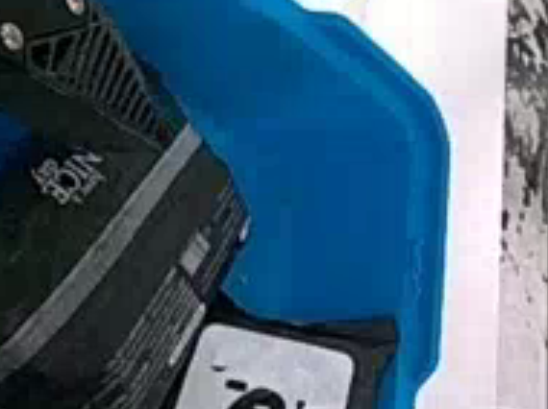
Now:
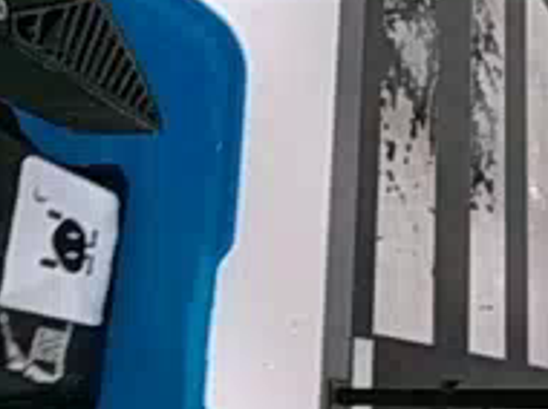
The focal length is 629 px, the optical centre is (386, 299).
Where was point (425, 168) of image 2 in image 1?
[538, 237]
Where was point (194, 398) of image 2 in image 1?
out of view
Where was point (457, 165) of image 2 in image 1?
out of view
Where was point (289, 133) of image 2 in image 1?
[460, 216]
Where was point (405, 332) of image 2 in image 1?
out of view
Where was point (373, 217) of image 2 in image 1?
hidden
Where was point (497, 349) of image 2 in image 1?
out of view
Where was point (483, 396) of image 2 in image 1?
out of view
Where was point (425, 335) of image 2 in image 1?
out of view
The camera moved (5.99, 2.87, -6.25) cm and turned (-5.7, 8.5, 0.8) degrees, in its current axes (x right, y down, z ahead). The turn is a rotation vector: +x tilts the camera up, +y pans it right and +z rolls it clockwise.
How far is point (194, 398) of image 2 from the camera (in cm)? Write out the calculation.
Match in image 1: out of view, so can't triangulate
Depth by eye ~ 29.6 cm
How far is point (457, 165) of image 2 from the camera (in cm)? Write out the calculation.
Match in image 1: out of view, so can't triangulate
Depth by eye ~ 254.6 cm
